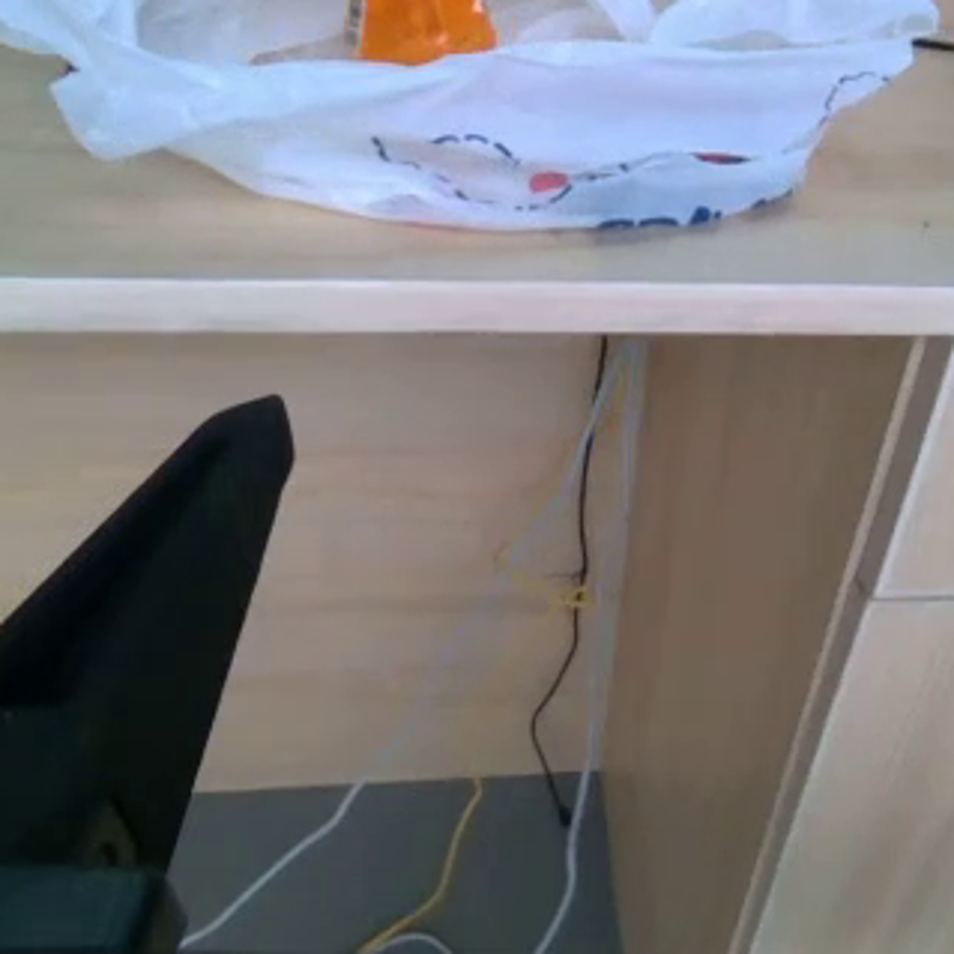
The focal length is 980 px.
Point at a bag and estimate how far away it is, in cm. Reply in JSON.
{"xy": [518, 136], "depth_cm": 33.0}
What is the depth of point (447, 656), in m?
1.113
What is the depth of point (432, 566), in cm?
102.1
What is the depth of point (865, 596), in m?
0.437
